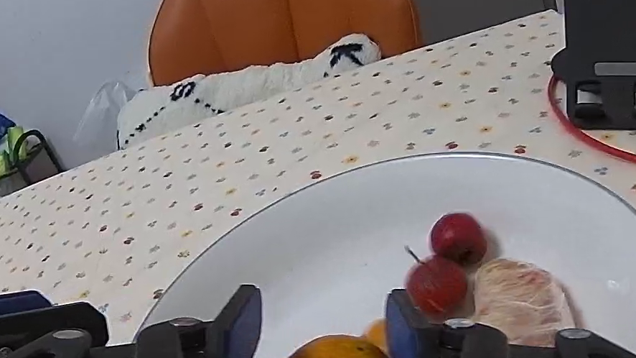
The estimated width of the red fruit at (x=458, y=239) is 2.3cm.
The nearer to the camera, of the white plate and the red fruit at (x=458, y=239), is the red fruit.
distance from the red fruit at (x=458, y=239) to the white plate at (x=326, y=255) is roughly 6.4cm
